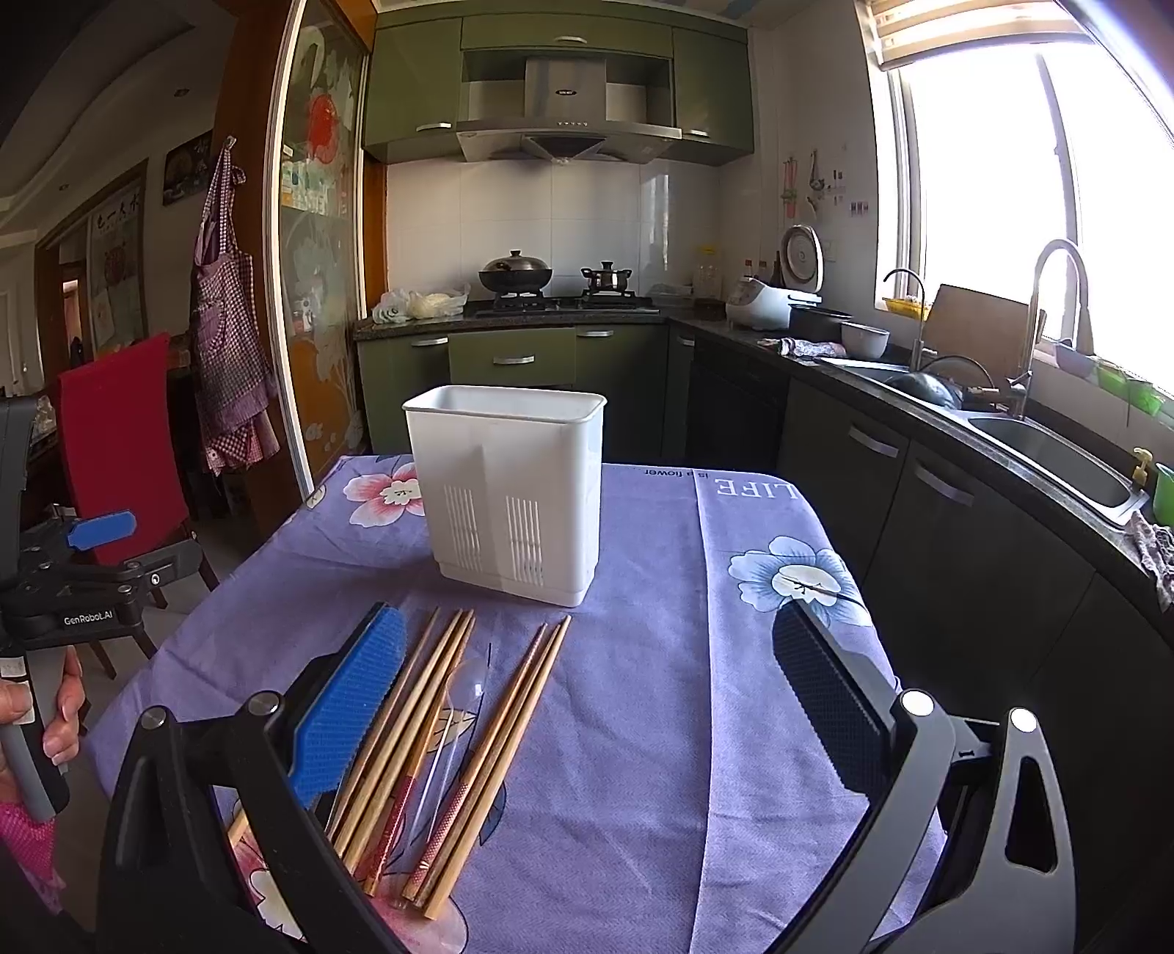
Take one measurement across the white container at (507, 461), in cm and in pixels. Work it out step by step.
Physical size ~ 16.3 cm
Edge pixels: (495, 589), (505, 387)
Apparent size = sqrt((505 - 495)**2 + (589 - 387)**2) = 202 px
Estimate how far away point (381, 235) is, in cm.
181.5
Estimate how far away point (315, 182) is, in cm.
108.0
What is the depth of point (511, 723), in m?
0.25
